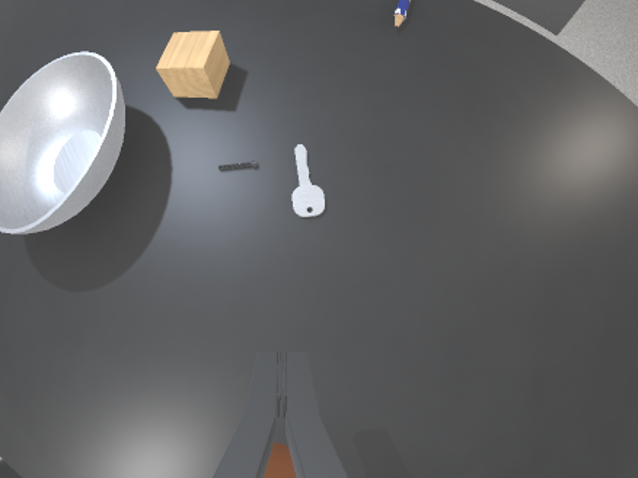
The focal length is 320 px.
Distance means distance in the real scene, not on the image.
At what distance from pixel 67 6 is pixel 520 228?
58.1 centimetres

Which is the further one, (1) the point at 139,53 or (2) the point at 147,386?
(1) the point at 139,53

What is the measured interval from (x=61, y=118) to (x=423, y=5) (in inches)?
14.32

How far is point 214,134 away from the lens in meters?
0.220

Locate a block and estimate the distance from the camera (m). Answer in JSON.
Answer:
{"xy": [194, 64], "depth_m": 0.189}

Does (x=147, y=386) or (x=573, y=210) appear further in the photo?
(x=573, y=210)

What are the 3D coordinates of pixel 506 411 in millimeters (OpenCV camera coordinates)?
(145, 125, 189)

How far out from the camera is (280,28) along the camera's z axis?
24.3 centimetres

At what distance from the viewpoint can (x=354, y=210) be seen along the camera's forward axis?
0.212 meters

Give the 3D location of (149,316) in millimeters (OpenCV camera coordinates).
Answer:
(-115, 53, 193)

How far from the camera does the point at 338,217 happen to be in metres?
0.211

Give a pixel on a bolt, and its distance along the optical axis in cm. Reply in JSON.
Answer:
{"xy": [238, 165], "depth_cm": 21.2}

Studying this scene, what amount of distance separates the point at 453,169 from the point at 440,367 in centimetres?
14.0

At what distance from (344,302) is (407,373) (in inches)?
2.53

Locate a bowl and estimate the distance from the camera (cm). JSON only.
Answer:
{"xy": [53, 145], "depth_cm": 21.0}

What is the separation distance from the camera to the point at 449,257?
209 mm

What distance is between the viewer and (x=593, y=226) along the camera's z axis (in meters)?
0.221

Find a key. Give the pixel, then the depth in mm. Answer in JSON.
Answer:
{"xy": [306, 190], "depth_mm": 211}

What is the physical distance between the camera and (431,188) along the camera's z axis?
21.8 centimetres

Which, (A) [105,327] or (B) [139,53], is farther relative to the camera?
(B) [139,53]

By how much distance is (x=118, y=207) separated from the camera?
20.7 centimetres
